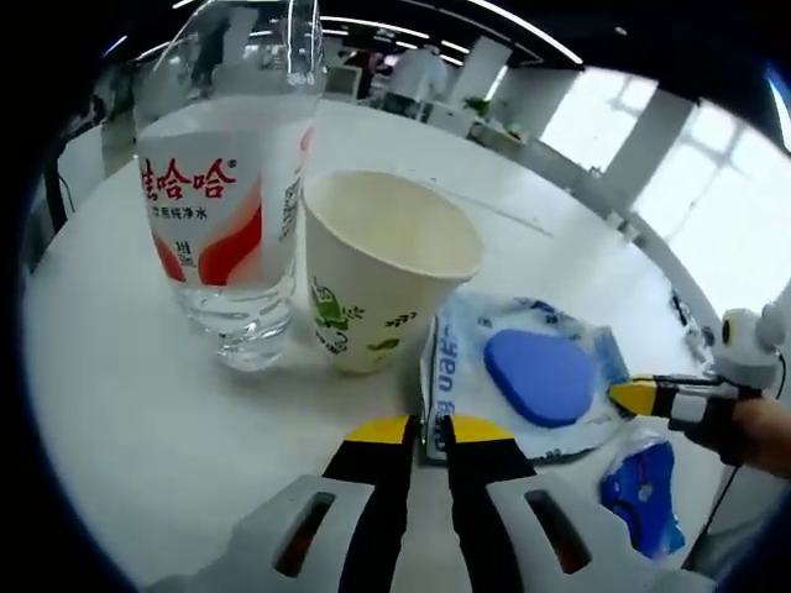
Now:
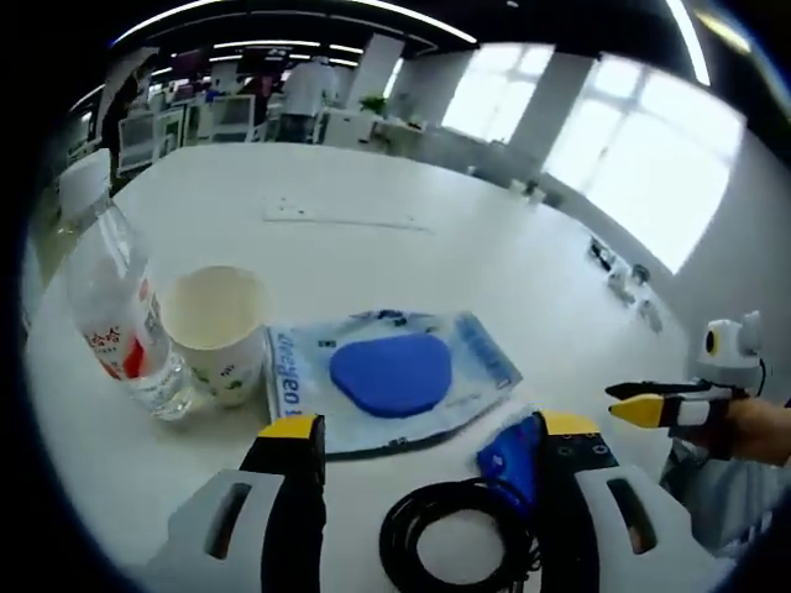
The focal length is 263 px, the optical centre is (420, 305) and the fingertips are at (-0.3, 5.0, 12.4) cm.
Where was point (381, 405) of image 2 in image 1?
[537, 410]
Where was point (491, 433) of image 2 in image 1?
[615, 458]
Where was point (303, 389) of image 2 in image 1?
[459, 374]
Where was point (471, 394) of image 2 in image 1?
[604, 415]
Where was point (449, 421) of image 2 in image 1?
[592, 439]
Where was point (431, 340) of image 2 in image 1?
[576, 349]
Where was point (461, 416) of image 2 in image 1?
[600, 436]
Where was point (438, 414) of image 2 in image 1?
[580, 430]
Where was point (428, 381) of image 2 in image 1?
[574, 392]
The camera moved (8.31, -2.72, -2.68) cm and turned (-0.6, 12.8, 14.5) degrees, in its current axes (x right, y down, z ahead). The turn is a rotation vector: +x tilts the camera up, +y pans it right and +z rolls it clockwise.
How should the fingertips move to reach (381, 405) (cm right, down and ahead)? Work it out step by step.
Match in image 1: (537, 410)
Lens distortion: too large to triangulate
Depth by eye ≈ 18.4 cm
Right of the camera ≈ -2.9 cm
Down from the camera ≈ 7.5 cm
Offset = (right, down, depth) − fingertips = (-2.9, 7.5, 18.4) − (-0.3, 5.0, 12.4) = (-2.6, 2.5, 6.0) cm
Between the fingers? no
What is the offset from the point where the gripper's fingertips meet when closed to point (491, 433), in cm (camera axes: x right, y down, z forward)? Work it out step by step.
Match in image 1: (615, 458)
Lens distortion: too large to triangulate
Depth by eye ≈ 20.7 cm
Right of the camera ≈ 6.3 cm
Down from the camera ≈ 11.4 cm
Offset = (right, down, depth) − fingertips = (6.3, 11.4, 20.7) − (-0.3, 5.0, 12.4) = (6.6, 6.4, 8.3) cm
Between the fingers? no
